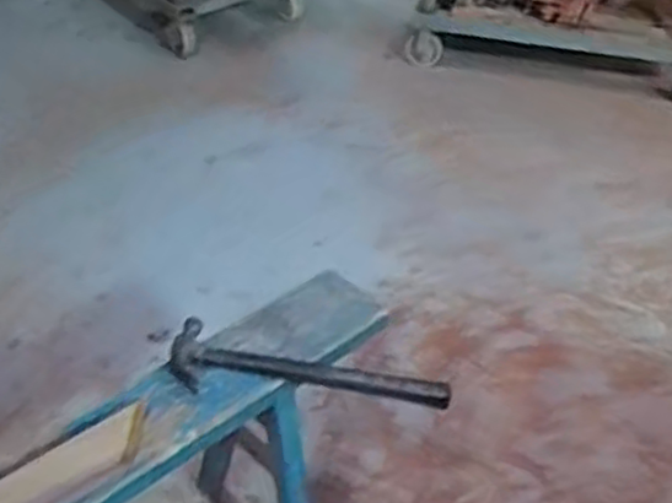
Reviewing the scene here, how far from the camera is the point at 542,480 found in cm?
174.9

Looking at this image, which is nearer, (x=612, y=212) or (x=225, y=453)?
(x=225, y=453)

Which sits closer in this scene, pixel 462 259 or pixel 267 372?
pixel 267 372

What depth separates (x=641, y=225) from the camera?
8.166 feet

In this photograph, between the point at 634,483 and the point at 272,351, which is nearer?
the point at 272,351

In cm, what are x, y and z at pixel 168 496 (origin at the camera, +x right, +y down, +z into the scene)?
(-32.4, 47.6, 159.6)

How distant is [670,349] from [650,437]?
30.2 centimetres

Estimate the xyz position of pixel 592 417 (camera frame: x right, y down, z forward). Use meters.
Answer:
(0.565, 0.369, 1.887)

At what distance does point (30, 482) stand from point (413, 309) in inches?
48.32

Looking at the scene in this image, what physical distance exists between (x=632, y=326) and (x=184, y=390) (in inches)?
52.21

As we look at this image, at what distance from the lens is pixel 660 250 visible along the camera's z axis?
242.5 cm

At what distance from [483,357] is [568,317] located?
0.266 meters

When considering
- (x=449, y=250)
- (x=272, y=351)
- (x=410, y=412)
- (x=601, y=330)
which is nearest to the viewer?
(x=272, y=351)

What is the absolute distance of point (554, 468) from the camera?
1771 millimetres

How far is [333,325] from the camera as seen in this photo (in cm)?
133.7

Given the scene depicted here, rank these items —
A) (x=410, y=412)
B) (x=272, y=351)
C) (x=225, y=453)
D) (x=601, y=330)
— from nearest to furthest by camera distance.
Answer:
(x=272, y=351), (x=225, y=453), (x=410, y=412), (x=601, y=330)

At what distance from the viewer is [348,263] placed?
7.386 feet

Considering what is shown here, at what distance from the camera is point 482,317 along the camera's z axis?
2118 millimetres

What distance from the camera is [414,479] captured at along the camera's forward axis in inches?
68.64

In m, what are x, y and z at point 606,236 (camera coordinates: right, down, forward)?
(0.754, -0.040, 2.424)

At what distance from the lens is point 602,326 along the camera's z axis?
210.7 centimetres

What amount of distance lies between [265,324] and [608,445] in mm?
913

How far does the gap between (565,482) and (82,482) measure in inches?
42.37
